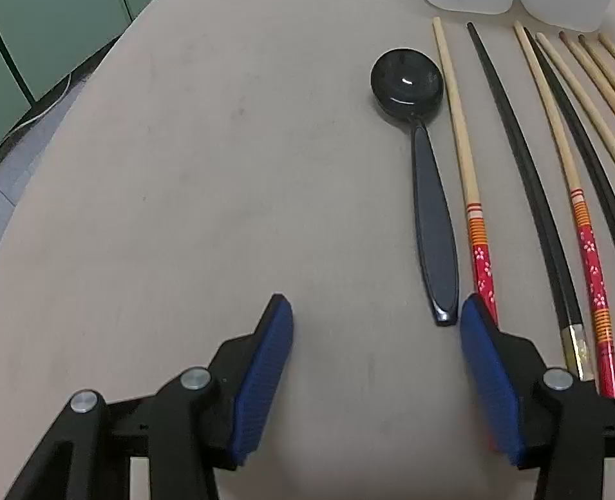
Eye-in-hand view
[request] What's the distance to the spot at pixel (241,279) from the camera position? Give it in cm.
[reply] about 14.1 centimetres
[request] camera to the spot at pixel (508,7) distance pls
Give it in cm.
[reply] about 20.9 centimetres
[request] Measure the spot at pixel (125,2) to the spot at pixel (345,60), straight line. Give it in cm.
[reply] about 142.1 centimetres
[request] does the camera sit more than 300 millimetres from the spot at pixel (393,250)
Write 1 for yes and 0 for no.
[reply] 0
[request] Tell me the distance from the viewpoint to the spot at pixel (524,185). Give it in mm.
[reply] about 142 millimetres
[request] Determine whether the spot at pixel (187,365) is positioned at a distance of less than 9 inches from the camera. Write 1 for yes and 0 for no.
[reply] 1
